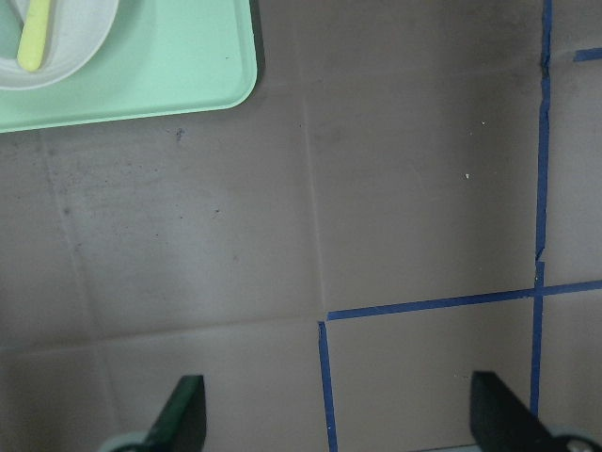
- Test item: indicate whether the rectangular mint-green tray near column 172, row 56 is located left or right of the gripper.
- left
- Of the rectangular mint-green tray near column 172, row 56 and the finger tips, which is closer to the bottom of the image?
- the finger tips
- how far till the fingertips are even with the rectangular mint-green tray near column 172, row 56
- roughly 25.4 centimetres
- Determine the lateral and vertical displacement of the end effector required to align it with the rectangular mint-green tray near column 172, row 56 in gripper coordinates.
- left: 13.3 centimetres and up: 18.7 centimetres
